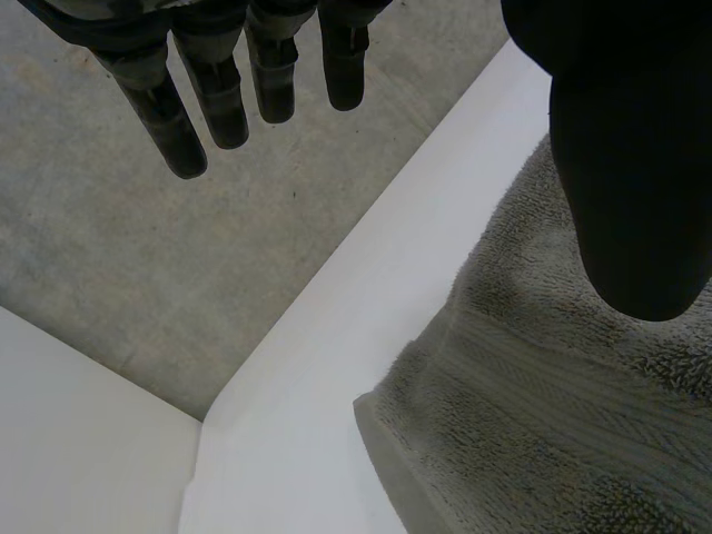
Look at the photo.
### What's the depth to the spot at (432, 102) (inches)? Leave out the unit.
25.9

### So how far away from us is the spot at (46, 119) in this picture (inches)? Leave out the unit.
21.3

### Please report the distance between the lens and the spot at (224, 408). Measure in inches. Leave out the unit.
23.4

### Compute the depth of the spot at (49, 106) in camera coordinates. Measure in inches. Leave out the unit.
21.2

